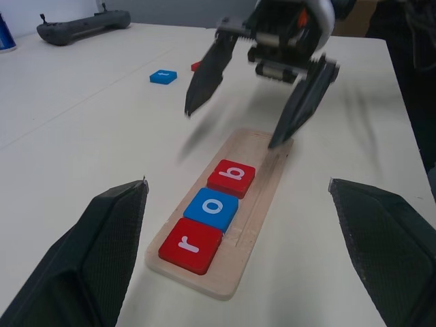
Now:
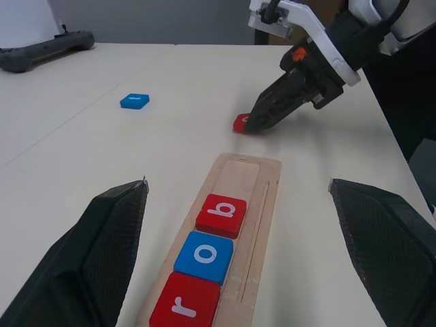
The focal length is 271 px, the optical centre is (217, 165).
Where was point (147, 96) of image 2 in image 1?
[175, 73]
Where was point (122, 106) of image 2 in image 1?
[151, 81]
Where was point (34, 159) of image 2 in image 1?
[70, 120]
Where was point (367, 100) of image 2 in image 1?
[391, 90]
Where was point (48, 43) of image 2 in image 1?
[88, 20]
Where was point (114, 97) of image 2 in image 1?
[144, 72]
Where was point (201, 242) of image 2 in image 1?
[210, 197]
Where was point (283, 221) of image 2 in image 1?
[288, 189]
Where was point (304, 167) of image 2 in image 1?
[316, 146]
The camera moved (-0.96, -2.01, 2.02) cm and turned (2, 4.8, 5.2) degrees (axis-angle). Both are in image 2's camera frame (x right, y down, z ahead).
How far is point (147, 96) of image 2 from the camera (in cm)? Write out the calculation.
Same point in image 1: (175, 73)
Lens distortion: small
Without the rotation = (175, 73) rotated by (-2, -4.8, -5.2) degrees = (144, 87)
Shift in y = 87 - 96 = -9 px, too small to triangulate
Depth by eye ≈ 40.7 cm
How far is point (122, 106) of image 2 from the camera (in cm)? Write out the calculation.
Same point in image 1: (151, 81)
Lens distortion: small
Without the rotation = (151, 81) rotated by (-2, -4.8, -5.2) degrees = (120, 97)
Shift in y = 97 - 106 = -9 px, too small to triangulate
Depth by eye ≈ 39.7 cm
